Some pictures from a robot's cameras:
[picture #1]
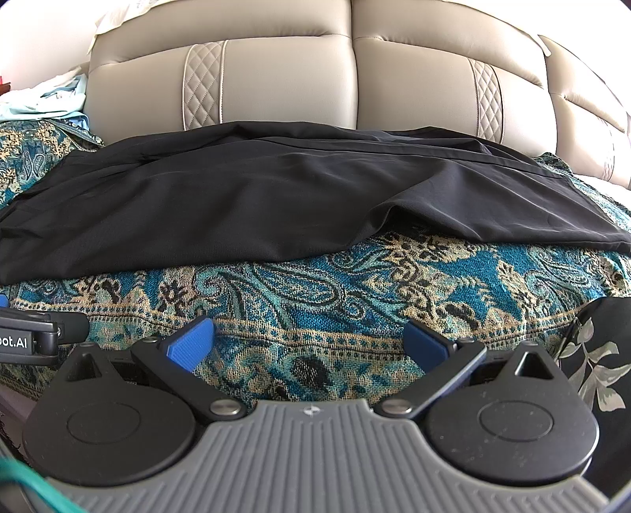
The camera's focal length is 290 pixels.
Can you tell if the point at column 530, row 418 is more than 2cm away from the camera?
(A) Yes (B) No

(A)

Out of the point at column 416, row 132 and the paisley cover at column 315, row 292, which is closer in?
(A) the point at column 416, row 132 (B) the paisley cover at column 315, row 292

(B)

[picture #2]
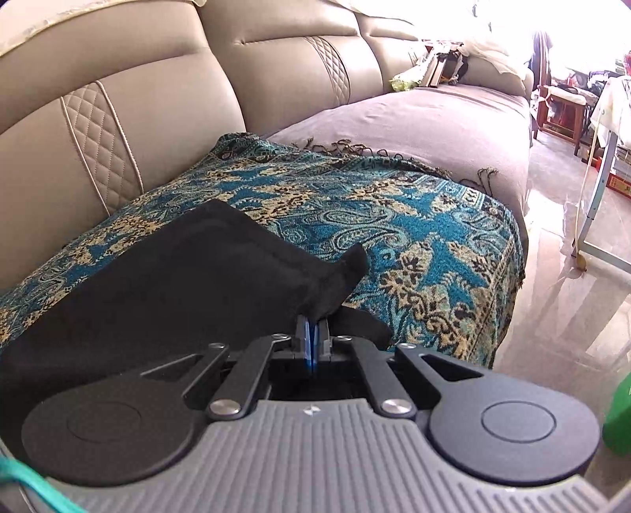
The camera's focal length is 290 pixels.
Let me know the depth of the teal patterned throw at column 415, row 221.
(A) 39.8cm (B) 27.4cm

(B)

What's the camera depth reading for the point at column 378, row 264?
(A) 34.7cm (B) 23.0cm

(B)

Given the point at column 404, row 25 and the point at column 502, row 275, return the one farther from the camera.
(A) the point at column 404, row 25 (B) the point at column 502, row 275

(A)

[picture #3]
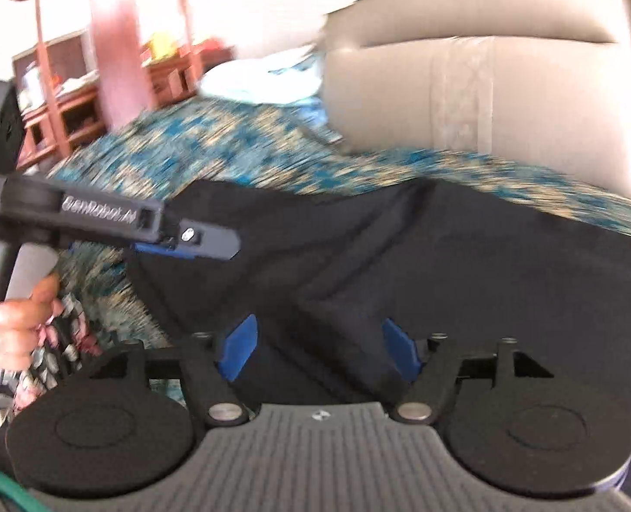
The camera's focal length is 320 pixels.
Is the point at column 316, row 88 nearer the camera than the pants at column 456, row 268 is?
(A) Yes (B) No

(B)

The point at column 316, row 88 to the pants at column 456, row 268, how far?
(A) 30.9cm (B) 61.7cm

(B)

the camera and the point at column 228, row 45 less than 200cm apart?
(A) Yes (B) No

(A)

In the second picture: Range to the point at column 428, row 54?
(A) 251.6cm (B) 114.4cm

(B)

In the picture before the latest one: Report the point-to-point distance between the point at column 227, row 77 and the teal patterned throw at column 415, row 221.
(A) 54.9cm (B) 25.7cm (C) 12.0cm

(A)

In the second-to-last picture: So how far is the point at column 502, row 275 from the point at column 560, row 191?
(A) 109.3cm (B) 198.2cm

(B)

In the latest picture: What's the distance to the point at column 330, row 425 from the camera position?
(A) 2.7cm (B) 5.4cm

(B)

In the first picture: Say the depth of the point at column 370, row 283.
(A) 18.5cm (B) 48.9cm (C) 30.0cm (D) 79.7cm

(A)

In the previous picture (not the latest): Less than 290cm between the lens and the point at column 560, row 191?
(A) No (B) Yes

(B)

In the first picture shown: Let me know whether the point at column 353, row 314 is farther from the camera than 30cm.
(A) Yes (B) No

(B)

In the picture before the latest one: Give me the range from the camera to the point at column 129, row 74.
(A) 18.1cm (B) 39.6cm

(B)

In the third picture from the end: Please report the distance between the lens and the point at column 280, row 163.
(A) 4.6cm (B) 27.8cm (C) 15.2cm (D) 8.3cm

(B)

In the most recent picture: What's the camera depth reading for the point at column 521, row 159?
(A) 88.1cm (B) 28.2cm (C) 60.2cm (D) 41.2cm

(D)

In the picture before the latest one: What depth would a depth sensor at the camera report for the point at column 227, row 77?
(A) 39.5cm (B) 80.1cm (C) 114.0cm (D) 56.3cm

(D)

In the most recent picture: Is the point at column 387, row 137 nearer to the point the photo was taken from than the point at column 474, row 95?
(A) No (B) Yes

(A)

